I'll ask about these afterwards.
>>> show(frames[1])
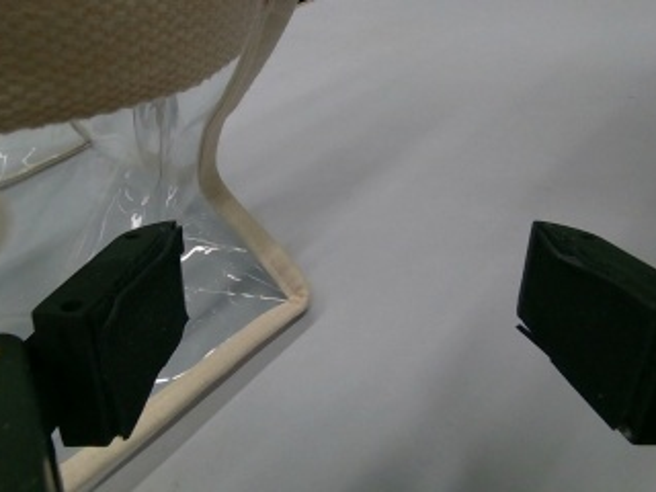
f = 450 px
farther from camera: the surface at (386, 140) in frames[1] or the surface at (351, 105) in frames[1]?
The surface at (351, 105) in frames[1], by depth.

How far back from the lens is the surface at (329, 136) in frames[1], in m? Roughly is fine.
The depth is 0.30 m.

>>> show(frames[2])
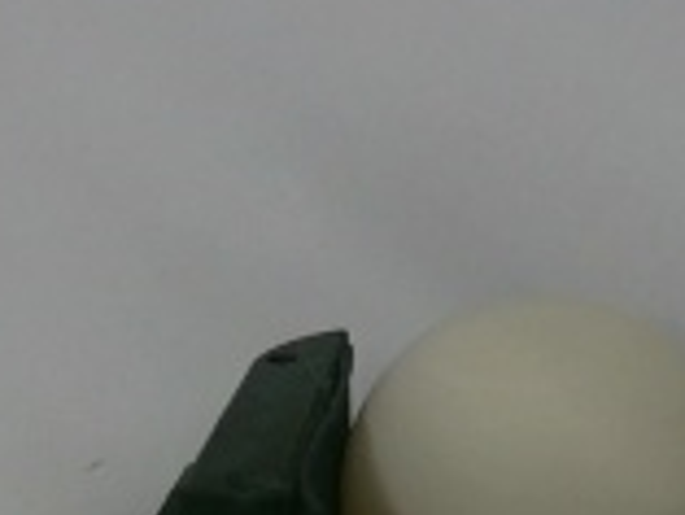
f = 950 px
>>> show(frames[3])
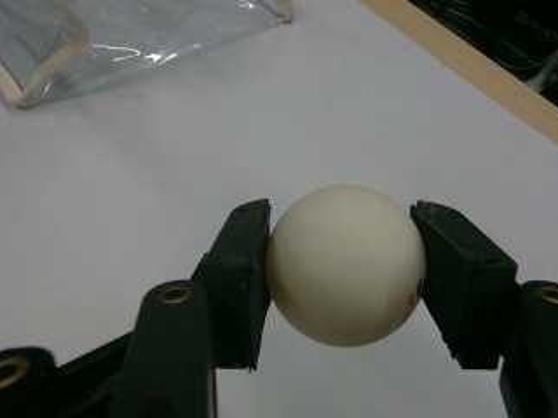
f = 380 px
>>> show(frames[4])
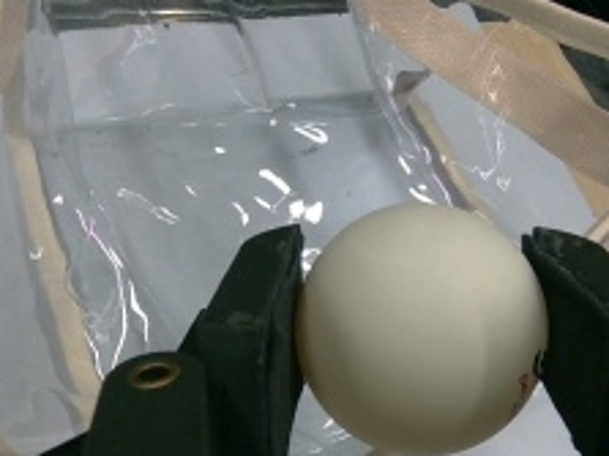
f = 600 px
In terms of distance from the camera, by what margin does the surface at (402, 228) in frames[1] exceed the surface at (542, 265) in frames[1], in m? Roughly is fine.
Estimated 0.13 m.

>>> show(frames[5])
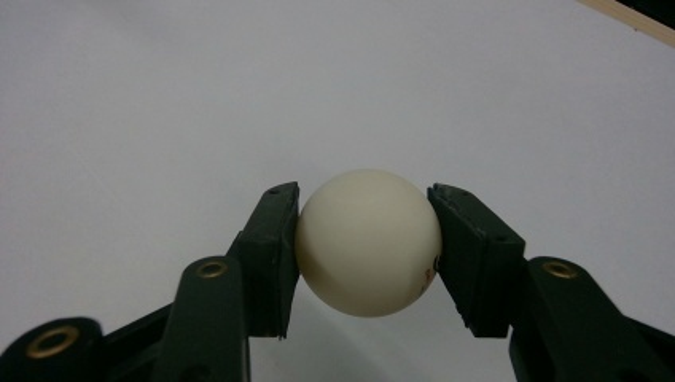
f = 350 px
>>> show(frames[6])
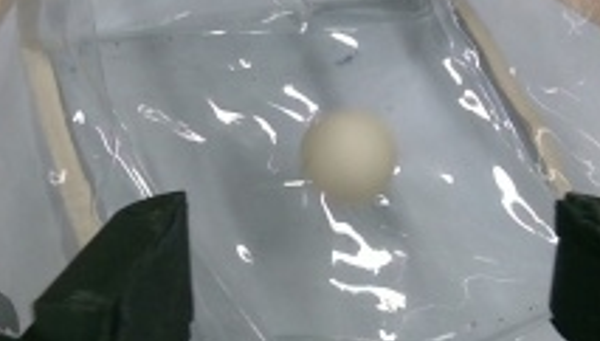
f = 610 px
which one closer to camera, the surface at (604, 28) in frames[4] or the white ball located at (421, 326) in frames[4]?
Going with the white ball located at (421, 326) in frames[4].

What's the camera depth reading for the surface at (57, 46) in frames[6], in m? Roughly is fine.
Its depth is about 0.30 m.

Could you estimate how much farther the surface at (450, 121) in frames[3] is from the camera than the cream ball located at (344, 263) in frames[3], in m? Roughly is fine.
The surface at (450, 121) in frames[3] sits 0.24 m further back.

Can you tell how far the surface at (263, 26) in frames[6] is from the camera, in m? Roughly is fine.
It's 0.34 m away.

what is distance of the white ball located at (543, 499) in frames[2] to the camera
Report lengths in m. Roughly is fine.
Close to 0.07 m.

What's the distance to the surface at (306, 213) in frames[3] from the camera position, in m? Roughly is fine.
The depth is 0.09 m.

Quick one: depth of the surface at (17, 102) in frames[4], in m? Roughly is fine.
0.31 m, roughly.

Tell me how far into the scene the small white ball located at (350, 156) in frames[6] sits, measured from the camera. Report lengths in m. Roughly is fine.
The camera is 0.31 m from the small white ball located at (350, 156) in frames[6].

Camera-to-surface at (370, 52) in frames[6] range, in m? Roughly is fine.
0.35 m or so.

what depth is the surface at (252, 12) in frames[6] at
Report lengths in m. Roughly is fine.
Maybe 0.34 m.

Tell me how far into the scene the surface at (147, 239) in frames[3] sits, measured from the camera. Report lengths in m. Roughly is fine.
About 0.23 m.

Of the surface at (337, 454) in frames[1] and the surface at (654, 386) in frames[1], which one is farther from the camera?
the surface at (337, 454) in frames[1]

